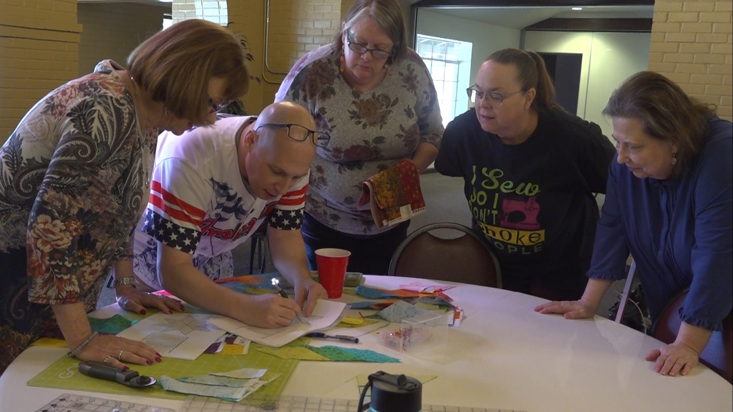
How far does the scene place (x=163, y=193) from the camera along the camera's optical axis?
5.35 ft

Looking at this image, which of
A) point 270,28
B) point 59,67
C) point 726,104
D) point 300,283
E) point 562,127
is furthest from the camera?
point 270,28

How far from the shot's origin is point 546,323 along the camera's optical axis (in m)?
1.72

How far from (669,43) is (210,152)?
2983 millimetres

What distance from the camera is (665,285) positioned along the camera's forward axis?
1521mm

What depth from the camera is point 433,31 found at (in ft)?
31.1

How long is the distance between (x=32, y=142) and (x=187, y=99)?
32 cm

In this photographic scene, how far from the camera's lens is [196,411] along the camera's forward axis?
1.15 metres

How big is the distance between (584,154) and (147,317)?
144cm

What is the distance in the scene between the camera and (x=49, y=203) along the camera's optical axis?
1237 millimetres

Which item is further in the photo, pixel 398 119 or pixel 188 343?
pixel 398 119

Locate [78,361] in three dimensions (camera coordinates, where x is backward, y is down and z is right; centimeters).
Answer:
(-132, 31, -58)

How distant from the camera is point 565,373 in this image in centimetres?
140

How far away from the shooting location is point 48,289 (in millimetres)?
1272

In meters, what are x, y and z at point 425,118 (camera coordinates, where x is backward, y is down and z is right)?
(-2.52, -0.34, 0.23)

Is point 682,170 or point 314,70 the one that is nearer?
point 682,170

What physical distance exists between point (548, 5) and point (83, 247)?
772cm

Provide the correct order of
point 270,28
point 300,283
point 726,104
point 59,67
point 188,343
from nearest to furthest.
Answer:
point 726,104
point 188,343
point 300,283
point 59,67
point 270,28

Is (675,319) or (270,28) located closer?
(675,319)

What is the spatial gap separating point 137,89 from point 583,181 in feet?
4.77

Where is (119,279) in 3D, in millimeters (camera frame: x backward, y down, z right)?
(-1710, 191, -646)

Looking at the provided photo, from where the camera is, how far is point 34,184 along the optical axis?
1.35 m

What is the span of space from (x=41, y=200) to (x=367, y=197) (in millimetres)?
1246
